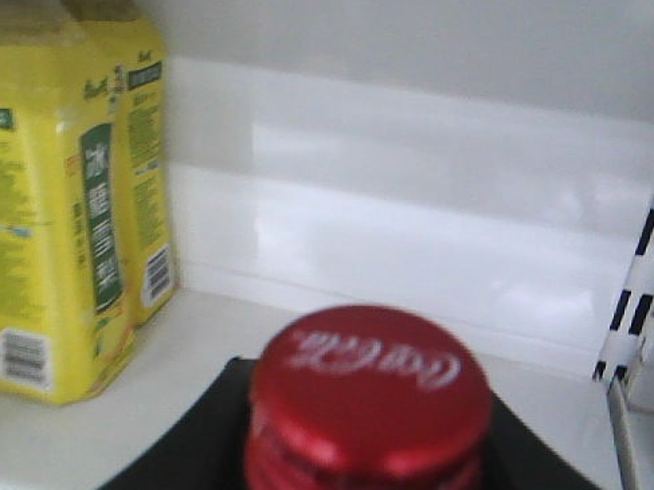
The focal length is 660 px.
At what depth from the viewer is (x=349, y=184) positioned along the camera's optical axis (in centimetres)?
37.4

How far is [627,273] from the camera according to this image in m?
0.36

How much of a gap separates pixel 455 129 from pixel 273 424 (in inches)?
11.38

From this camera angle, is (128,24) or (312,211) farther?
(312,211)

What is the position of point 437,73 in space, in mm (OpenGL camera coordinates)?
(56, 87, -334)

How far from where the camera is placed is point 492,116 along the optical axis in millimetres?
337

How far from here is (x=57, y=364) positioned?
31.8 cm

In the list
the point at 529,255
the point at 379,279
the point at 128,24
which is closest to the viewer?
the point at 128,24

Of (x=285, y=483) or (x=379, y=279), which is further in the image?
(x=379, y=279)

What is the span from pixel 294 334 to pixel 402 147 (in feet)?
0.92

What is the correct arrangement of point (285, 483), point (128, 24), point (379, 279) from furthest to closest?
point (379, 279) → point (128, 24) → point (285, 483)

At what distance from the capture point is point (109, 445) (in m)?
0.31

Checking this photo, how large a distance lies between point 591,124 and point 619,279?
0.09 meters

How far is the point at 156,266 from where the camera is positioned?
396 millimetres

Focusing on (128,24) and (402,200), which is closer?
(128,24)

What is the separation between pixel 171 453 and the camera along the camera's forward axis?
8.4 cm

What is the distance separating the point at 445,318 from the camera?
1.309 ft

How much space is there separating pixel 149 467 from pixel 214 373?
290 mm

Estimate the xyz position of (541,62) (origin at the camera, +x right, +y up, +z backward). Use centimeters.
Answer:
(10.4, 8.9, -31.9)

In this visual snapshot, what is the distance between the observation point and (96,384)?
33.5 cm

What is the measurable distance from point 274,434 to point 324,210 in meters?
0.31

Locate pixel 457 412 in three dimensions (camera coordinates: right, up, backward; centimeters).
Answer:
(1.5, -2.0, -7.7)

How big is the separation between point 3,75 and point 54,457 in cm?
16.7
